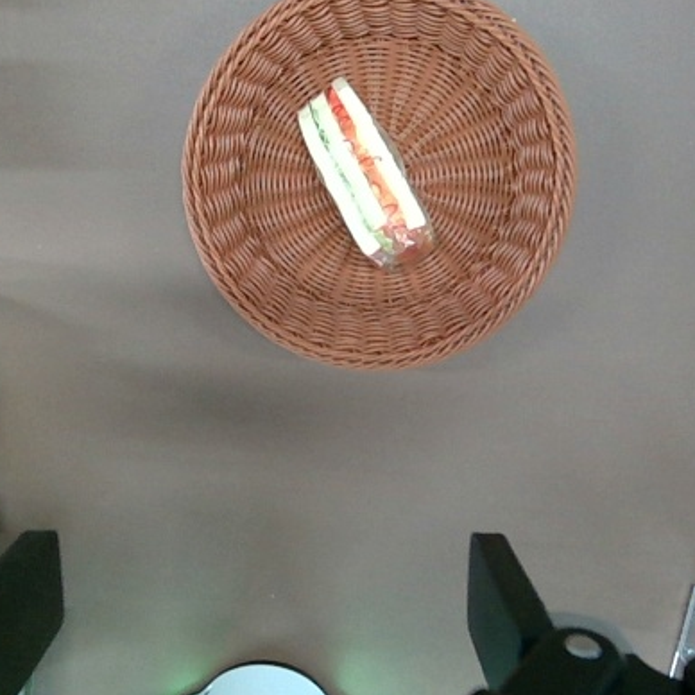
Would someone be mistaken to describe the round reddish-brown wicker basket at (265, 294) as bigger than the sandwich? no
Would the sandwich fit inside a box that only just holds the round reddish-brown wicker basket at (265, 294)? yes
